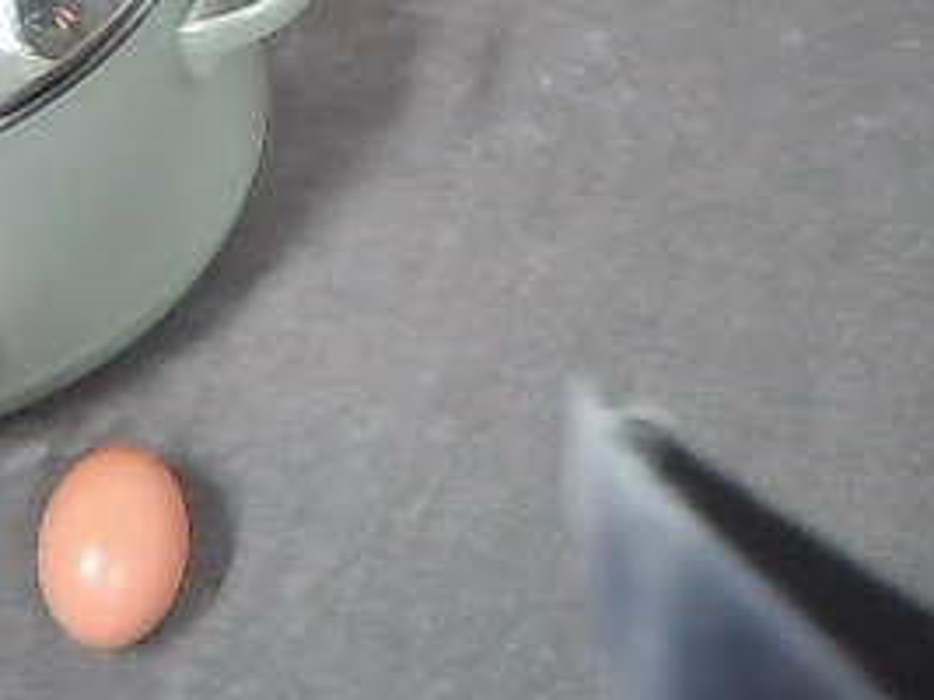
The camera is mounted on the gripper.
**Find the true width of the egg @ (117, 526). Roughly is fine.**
4 cm

